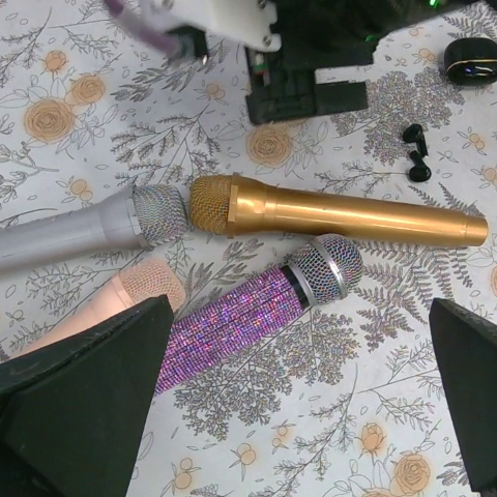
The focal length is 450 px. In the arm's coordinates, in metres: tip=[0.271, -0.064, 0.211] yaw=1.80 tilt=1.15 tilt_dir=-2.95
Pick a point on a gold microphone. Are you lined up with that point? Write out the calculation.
Gold microphone: pixel (239, 206)
Where the gripper would land if it went straight down: (276, 349)
Gap right in the image ≈ -0.031 m
Gap up in the image ≈ 0.097 m
Image right, in the arm's axes = (cos(yaw), sin(yaw)) = (cos(1.80), sin(1.80)) = (-0.227, 0.974)
Image up, in the arm's axes = (-sin(yaw), cos(yaw)) = (-0.974, -0.227)
Move = gap right × image right + gap up × image up = -0.031 × (-0.227, 0.974) + 0.097 × (-0.974, -0.227) = (-0.087, -0.052) m
Goal = tip + move = (0.271, -0.064) + (-0.087, -0.052) = (0.184, -0.116) m
Distance to move = √((-0.087)² + (-0.052)²) = 0.101 m
Lined up (within 0.02 m)? 0.101 ≥ 0.02, so no
